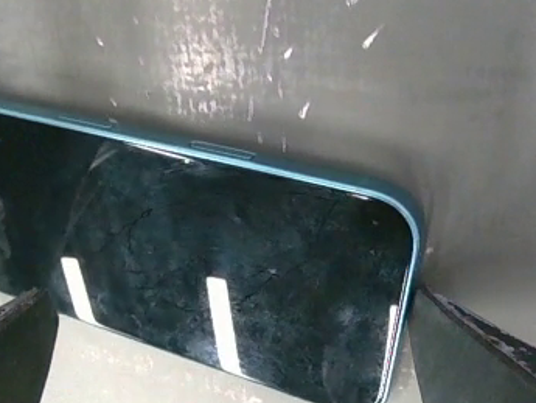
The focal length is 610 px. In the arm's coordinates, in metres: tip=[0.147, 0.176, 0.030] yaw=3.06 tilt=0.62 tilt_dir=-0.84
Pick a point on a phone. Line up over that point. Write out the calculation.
Phone: pixel (249, 265)
Where the gripper would land: (256, 276)
Gap right in the image ≈ -0.002 m
Gap up in the image ≈ 0.002 m
Image right, in the arm's axes = (cos(yaw), sin(yaw)) = (cos(3.06), sin(3.06)) = (-0.997, 0.082)
Image up, in the arm's axes = (-sin(yaw), cos(yaw)) = (-0.082, -0.997)
Move = gap right * image right + gap up * image up = -0.002 * (-0.997, 0.082) + 0.002 * (-0.082, -0.997) = (0.002, -0.002) m
New position = tip + move = (0.147, 0.176) + (0.002, -0.002) = (0.149, 0.174) m
Distance to move = sqrt(0.002^2 + (-0.002)^2) = 0.003 m
Already lined up (within 0.02 m)? 0.003 < 0.02, so yes
